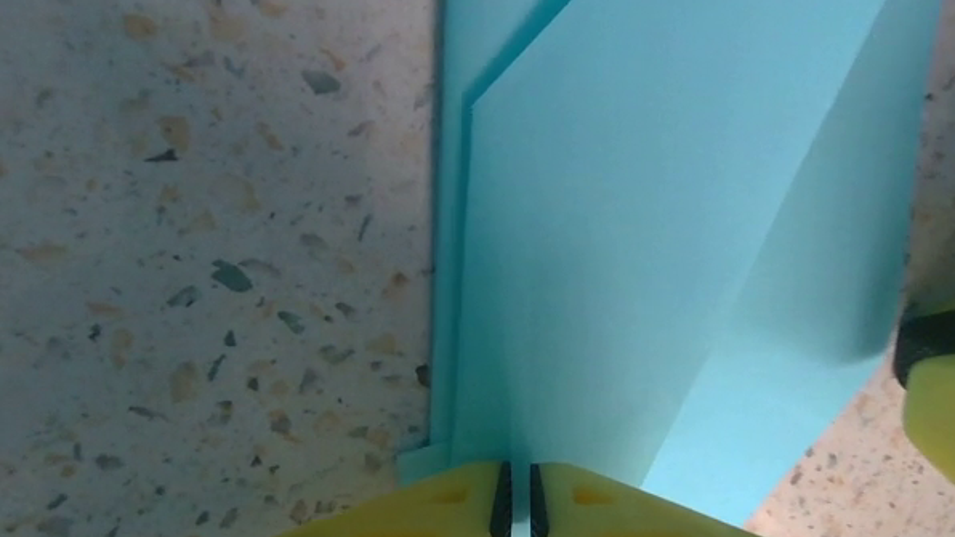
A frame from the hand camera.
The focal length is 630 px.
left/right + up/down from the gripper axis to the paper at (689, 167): Move the gripper 2.7 cm right and 4.1 cm up.
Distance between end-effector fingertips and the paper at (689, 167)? The gap is 5.7 cm.
